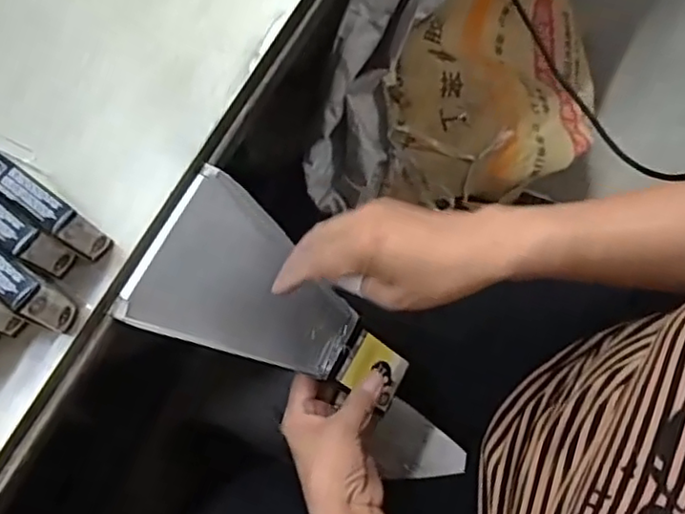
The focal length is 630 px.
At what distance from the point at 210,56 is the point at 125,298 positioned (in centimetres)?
17.7

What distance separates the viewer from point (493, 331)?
625mm

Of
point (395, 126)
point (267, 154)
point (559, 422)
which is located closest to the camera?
point (559, 422)

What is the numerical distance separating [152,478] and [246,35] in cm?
60.0

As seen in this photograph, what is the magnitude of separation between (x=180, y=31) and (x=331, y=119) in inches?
14.61

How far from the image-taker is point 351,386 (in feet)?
1.616

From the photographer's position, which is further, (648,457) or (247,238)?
(247,238)

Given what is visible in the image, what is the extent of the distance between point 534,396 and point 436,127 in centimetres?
52.1

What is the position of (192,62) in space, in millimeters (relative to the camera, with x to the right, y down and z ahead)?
(-105, -136, 445)

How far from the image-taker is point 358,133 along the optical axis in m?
0.810

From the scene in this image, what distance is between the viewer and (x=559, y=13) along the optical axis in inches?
43.97

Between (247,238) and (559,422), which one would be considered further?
(247,238)

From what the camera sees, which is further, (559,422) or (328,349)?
(328,349)

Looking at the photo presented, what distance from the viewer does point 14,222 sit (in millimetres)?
354

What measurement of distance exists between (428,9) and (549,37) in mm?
433

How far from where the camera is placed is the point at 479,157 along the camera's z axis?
0.874 metres

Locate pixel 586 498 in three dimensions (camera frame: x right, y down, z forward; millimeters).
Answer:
(118, 117, 307)

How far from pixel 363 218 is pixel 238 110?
0.128 metres

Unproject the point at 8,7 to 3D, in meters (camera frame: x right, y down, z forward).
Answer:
(-0.243, -0.181, 0.462)

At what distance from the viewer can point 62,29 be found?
0.457 meters

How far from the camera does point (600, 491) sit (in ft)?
0.990

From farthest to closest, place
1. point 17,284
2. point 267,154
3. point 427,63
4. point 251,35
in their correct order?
1. point 267,154
2. point 427,63
3. point 251,35
4. point 17,284

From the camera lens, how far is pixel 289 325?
48.8 centimetres
